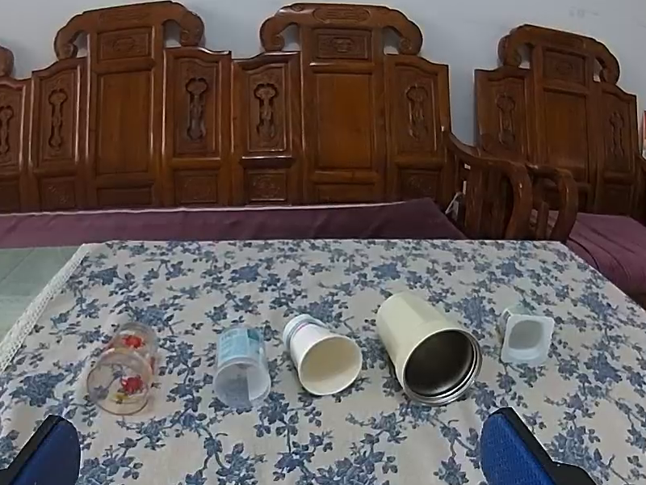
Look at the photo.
In a horizontally mirrored copy of this shot, the small square white cup seen at <526, 335> sits on which side of the white paper cup seen at <321, 356>, left or right?
(a) right
(b) left
Answer: b
If a robot misplaced the white paper cup seen at <321, 356> onto the small square white cup seen at <526, 335>'s location, which direction in the image fixes it, left or right?
(a) right
(b) left
Answer: b
